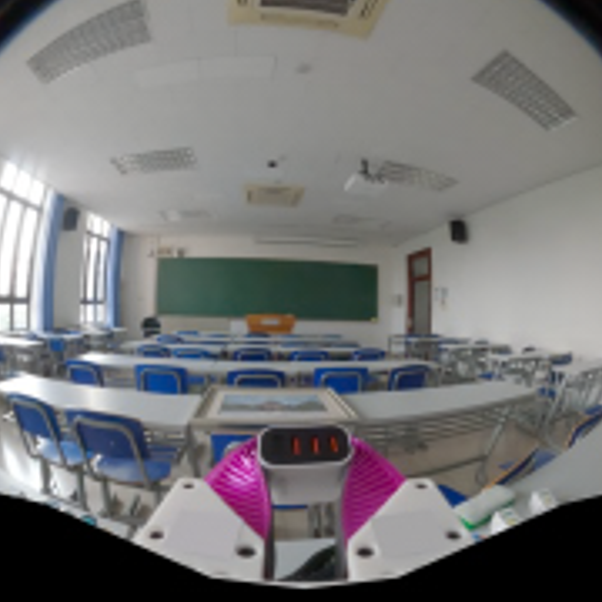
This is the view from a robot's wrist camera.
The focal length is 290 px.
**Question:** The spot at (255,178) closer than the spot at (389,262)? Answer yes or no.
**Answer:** Yes.

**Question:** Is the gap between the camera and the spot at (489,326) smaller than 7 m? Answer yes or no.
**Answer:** Yes.

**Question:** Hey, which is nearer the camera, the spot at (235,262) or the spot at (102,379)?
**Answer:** The spot at (102,379).

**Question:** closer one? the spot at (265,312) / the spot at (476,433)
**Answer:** The spot at (476,433).

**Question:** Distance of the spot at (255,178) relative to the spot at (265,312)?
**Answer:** Approx. 3.73 m.

